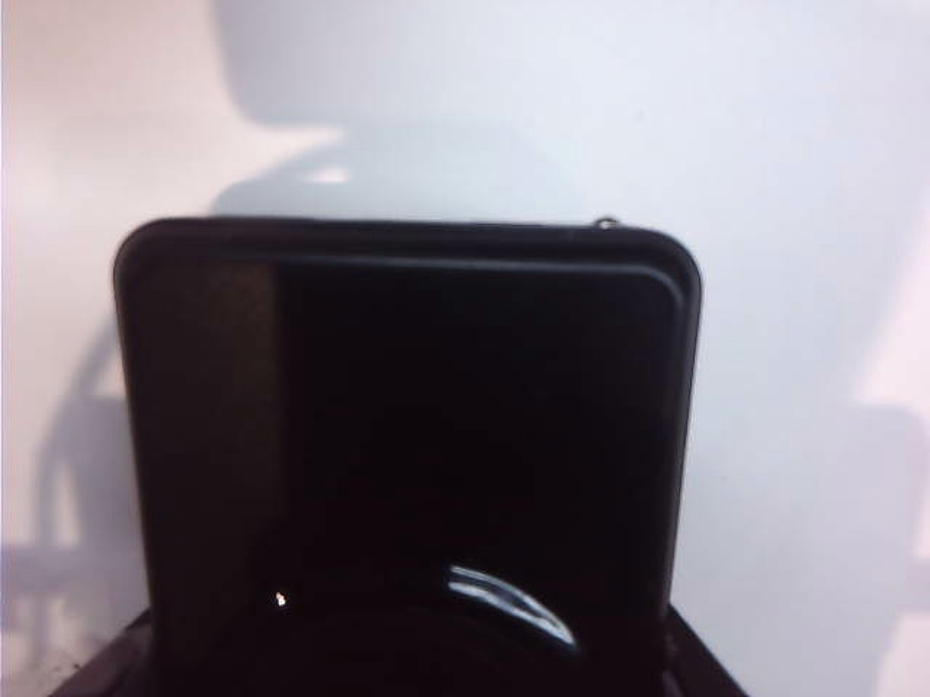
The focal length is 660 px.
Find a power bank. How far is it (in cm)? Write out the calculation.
Position in the image: (409, 437)
Opposite edges: (135, 456), (683, 456)
Size in pixels = 683 - 135 = 548 px
Actual size ≈ 6.6 cm
Depth = focal length × actual size / size in pixels = 660 × 6.6 / 548 = 7.9 cm
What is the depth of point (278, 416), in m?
0.077
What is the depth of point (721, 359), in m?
0.103
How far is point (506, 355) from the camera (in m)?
0.075
